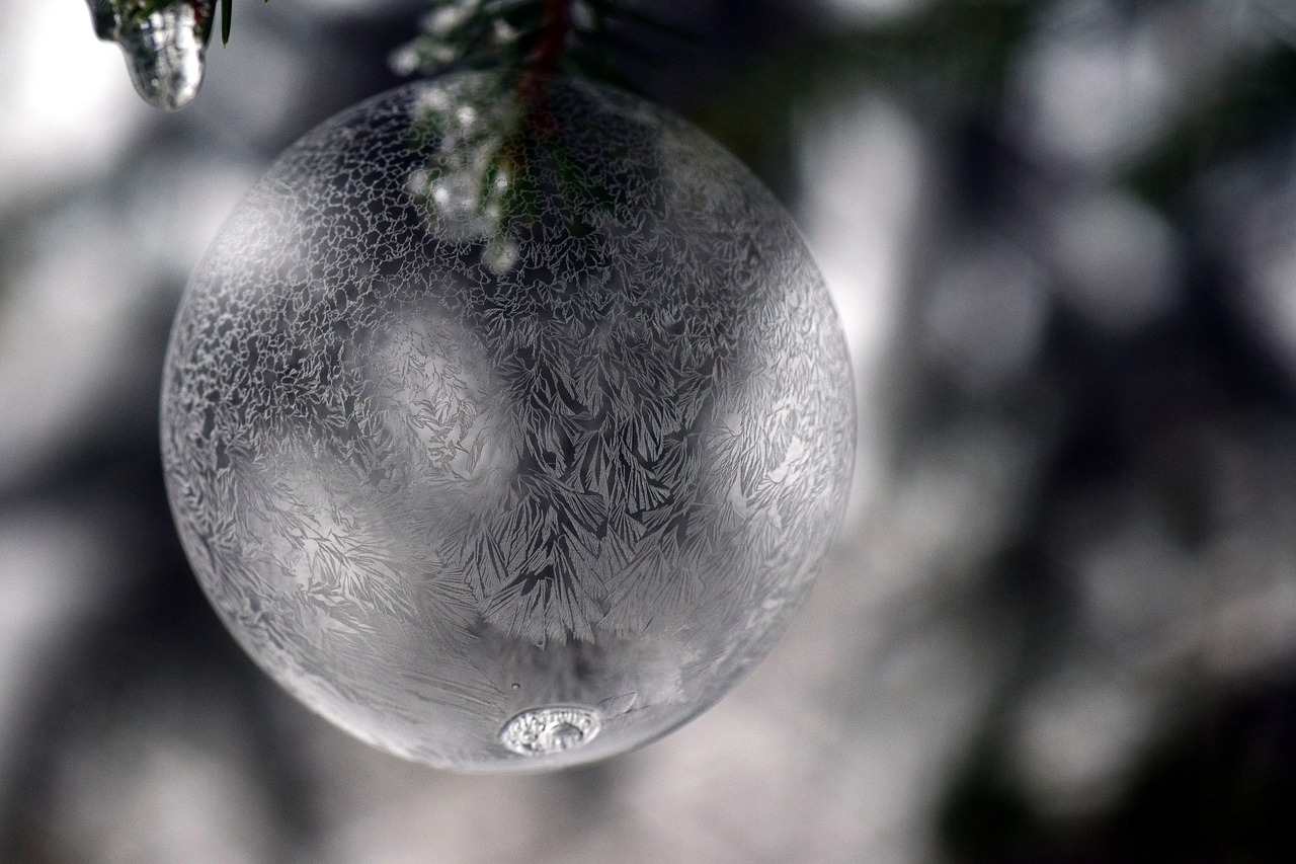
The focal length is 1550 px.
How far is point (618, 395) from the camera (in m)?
0.12
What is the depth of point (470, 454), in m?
0.12
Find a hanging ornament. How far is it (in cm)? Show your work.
Location: (509, 420)
Endpoints: (499, 768), (514, 83)
Apparent size = sqrt((514 - 499)^2 + (768 - 83)^2) = 685 px
Actual size: about 5.4 cm
Depth = focal length * actual size / apparent size = 1550 * 5.4 / 685 = 12.2 cm
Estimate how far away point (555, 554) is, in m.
0.12
